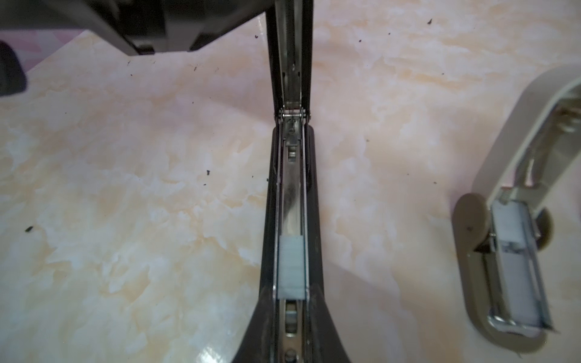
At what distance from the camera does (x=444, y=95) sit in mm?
160

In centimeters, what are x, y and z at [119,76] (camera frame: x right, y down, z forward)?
(-19.5, -11.2, 23.2)

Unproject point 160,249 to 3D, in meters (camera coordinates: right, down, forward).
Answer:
(-0.087, 0.043, 0.138)

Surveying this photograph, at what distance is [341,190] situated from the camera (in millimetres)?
137

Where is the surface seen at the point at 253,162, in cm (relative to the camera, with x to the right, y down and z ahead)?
(-2.7, -1.3, 15.7)

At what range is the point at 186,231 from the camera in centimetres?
14.1

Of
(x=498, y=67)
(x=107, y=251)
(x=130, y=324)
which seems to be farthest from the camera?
(x=498, y=67)

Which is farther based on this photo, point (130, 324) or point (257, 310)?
point (130, 324)

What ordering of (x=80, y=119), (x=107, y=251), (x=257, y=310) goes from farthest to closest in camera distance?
1. (x=80, y=119)
2. (x=107, y=251)
3. (x=257, y=310)

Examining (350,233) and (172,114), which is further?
(172,114)

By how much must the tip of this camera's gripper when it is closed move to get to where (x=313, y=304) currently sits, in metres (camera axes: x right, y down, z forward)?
(0.010, -0.010, -0.023)

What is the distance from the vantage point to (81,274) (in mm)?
138

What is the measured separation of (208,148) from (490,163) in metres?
0.181

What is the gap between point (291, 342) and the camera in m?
0.066

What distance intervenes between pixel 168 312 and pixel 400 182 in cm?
16.4

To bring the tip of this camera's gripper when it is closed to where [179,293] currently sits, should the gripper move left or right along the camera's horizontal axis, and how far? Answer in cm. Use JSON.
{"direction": "left", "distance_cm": 6.6}

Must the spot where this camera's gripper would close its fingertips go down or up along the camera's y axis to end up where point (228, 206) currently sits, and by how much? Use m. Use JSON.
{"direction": "up", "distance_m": 0.034}

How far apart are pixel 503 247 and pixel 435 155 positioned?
0.063 metres

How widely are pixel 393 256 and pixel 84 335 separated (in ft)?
0.619

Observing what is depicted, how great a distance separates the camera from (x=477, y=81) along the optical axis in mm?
161

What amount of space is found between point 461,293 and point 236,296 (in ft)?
0.398

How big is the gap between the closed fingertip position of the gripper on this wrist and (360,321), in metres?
0.044

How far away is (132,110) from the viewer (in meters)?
0.204

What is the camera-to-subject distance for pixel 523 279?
0.296ft

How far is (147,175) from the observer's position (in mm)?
166

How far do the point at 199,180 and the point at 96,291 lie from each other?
0.092 meters
